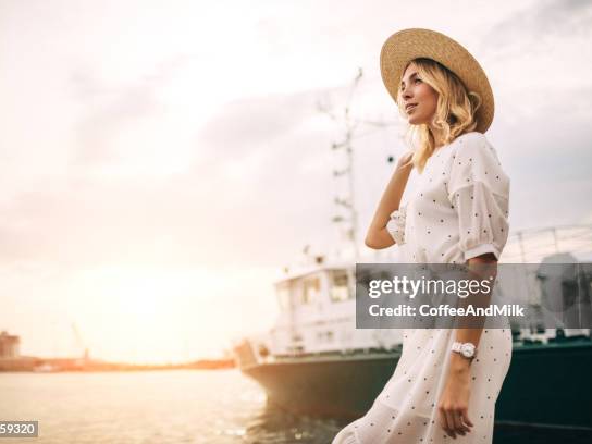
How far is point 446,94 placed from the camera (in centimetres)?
152

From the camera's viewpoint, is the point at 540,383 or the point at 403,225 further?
the point at 540,383

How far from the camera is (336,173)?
18.8 m

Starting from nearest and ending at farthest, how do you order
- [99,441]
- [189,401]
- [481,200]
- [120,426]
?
[481,200] → [99,441] → [120,426] → [189,401]

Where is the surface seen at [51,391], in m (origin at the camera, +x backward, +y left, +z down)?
(-62.88, 27.33, 18.94)

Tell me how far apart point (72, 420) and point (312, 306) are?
1398 centimetres

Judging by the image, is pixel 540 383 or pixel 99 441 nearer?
pixel 540 383

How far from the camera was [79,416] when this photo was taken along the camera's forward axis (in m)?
26.6

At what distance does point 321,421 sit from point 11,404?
31.3 meters

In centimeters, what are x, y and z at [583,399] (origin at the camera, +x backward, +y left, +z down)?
(-927, -475, 294)

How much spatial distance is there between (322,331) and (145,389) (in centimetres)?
5834

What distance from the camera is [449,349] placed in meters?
1.31

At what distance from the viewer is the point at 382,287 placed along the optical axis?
210cm

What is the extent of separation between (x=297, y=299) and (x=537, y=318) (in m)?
8.29

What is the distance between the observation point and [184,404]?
3297cm

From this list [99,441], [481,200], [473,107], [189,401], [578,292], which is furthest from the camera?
[189,401]

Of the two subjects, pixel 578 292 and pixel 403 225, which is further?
pixel 578 292

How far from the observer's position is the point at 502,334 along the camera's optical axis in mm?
1338

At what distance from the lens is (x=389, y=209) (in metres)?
1.72

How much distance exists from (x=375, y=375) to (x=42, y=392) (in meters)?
56.8

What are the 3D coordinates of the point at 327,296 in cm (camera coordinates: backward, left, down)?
(-1598, -88, 212)

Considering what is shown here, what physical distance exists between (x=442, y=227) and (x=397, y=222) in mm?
290

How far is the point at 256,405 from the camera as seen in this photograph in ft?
84.3
